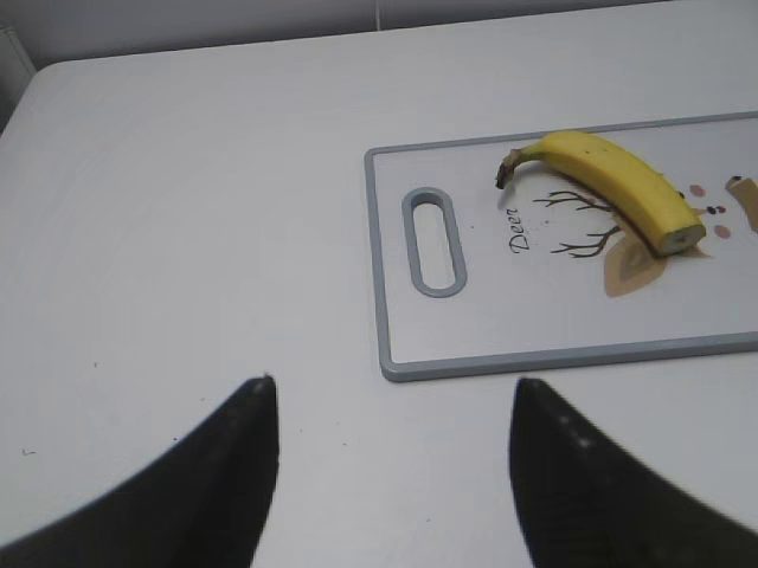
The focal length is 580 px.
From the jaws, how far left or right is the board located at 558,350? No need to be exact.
right by 110 millimeters
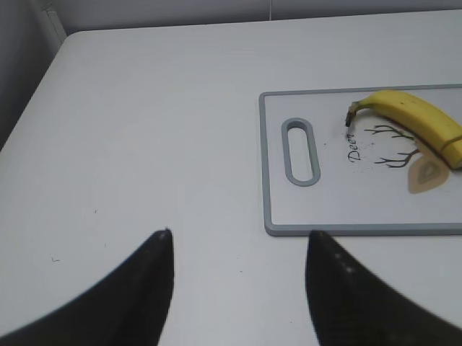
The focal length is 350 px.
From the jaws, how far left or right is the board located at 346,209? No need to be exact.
right by 119 millimeters
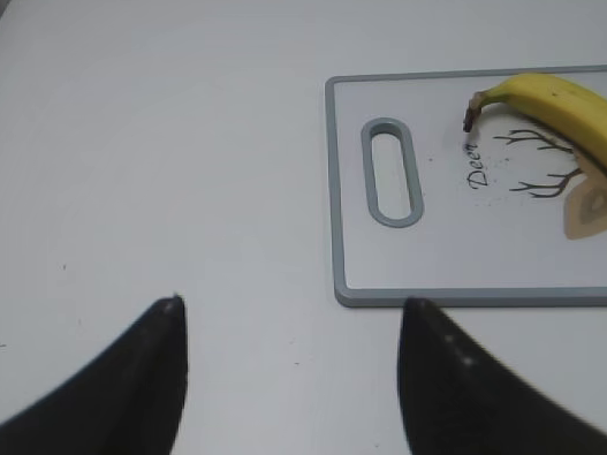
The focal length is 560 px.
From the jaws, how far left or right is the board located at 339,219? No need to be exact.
right by 38 millimeters
